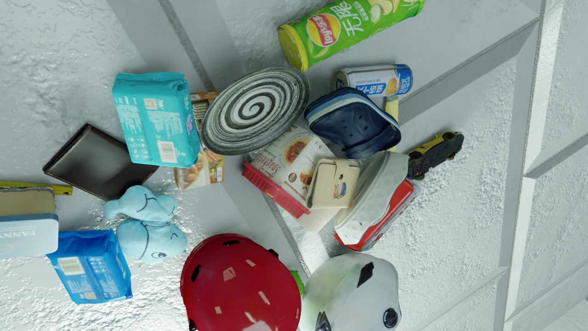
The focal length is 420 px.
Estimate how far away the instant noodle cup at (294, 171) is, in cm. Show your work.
Opposite edges: (244, 162), (309, 214)
True size ≈ 14.1 cm
Apparent size = √((309 − 244)² + (214 − 162)²) = 83 px
Depth = focal length × true size / apparent size = 420 × 14.1 / 83 = 71.3 cm
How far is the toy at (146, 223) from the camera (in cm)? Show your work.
Opposite edges: (132, 186), (159, 261)
True size ≈ 12.7 cm
Apparent size = √((159 − 132)² + (261 − 186)²) = 80 px
Depth = focal length × true size / apparent size = 420 × 12.7 / 80 = 66.7 cm
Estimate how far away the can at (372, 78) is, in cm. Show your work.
Opposite edges: (332, 83), (412, 79)
True size ≈ 13.7 cm
Apparent size = √((412 − 332)² + (83 − 79)²) = 80 px
Depth = focal length × true size / apparent size = 420 × 13.7 / 80 = 71.9 cm
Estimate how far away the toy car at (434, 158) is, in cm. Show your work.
Opposite edges: (406, 175), (464, 137)
True size ≈ 14.9 cm
Apparent size = √((464 − 406)² + (175 − 137)²) = 69 px
Depth = focal length × true size / apparent size = 420 × 14.9 / 69 = 90.7 cm
